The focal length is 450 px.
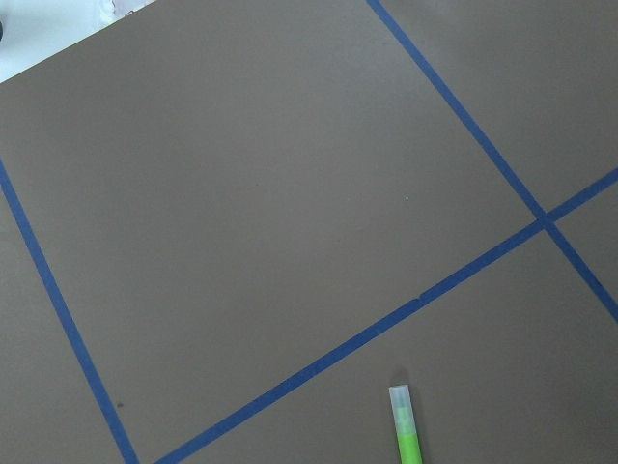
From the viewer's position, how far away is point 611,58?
43.4cm

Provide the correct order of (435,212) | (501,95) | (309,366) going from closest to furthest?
1. (309,366)
2. (435,212)
3. (501,95)

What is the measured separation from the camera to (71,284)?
0.398 metres

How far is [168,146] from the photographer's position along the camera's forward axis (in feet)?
1.401

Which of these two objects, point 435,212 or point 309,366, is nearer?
point 309,366

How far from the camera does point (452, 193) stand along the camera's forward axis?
40.6cm

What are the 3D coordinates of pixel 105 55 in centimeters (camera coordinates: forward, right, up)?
(45.4, -20.7, 18.1)

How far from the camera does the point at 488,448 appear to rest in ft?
1.163

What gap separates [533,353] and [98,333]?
36.9cm

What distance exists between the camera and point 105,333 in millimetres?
387

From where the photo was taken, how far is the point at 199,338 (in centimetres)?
38.3

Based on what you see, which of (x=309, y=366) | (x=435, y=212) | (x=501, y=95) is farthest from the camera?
(x=501, y=95)

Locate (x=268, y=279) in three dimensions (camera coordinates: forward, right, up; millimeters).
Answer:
(393, -35, -40)

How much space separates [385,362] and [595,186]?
24.8 cm

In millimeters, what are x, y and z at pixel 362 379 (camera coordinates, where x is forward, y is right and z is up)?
(370, 44, -120)

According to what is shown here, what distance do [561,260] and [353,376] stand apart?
0.206 metres

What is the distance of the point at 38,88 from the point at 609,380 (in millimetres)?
587

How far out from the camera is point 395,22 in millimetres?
451

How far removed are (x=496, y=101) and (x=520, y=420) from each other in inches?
11.20

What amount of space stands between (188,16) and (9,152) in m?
0.222

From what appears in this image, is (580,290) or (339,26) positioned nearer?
(580,290)

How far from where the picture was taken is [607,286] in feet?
1.254

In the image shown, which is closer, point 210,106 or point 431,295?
point 431,295
